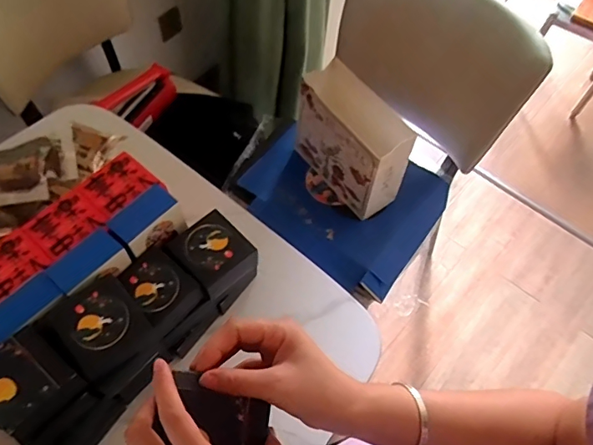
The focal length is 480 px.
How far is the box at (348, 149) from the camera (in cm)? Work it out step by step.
Endpoints: (301, 84), (401, 184)
Real size ≈ 31.5 cm
Size in pixels = sqrt((401 - 301)^2 + (184 - 84)^2) = 141 px
Distance from the camera = focal length * real size / size in pixels = 480 * 31.5 / 141 = 107.2 cm
